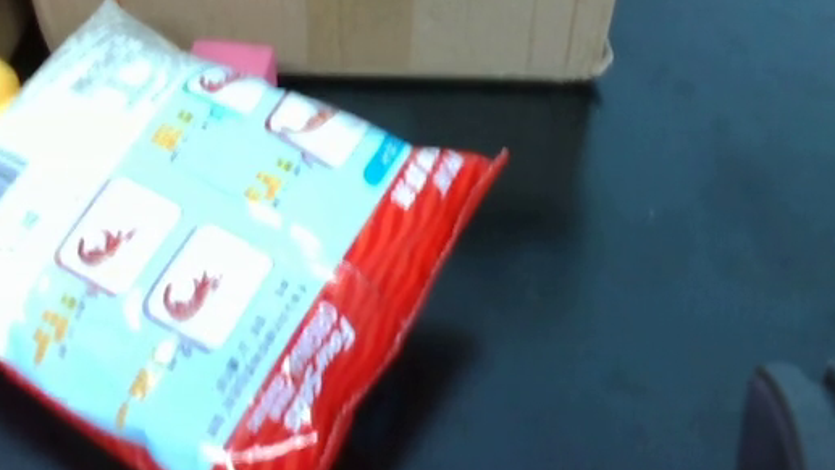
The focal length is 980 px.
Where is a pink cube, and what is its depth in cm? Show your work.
Location: (247, 58)
Endpoints: (203, 40), (274, 66)
Size in the image = √((274 - 203)² + (66 - 40)²) = 76 px
Physical size ≈ 3.7 cm
Depth = focal length × physical size / size in the image = 980 × 3.7 / 76 = 47.7 cm
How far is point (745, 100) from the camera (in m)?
0.527
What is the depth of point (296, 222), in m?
0.326
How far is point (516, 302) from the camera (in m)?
0.411
